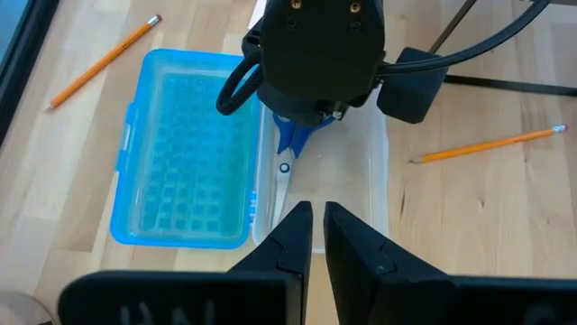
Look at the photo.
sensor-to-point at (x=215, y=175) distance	33.0cm.
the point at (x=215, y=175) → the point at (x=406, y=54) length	22.6cm.
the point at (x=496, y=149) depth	34.1cm.
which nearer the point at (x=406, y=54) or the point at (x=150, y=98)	The point at (x=406, y=54).
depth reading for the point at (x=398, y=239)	31.7cm.
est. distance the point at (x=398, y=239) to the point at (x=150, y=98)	32.4cm.
